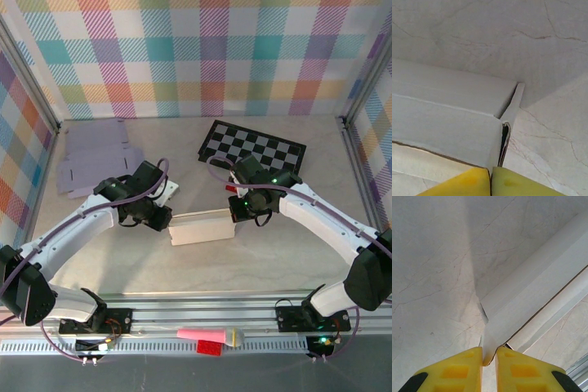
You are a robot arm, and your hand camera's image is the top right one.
Looking through the camera, the spot at 578,87 is about 22 centimeters away.
The image puts the spot at 405,60 at a depth of 24 centimeters.
The spot at 424,45 and the spot at 552,150 sit about 14 centimeters from each other.
The spot at 577,83 has a depth from the camera of 22 centimeters.
Judging by eye, the spot at 552,150 is 23 centimeters from the camera.
Looking through the camera, the spot at 484,7 is about 22 centimeters away.
The segment joining the spot at 484,7 and the spot at 578,87 has a length of 10 centimeters.
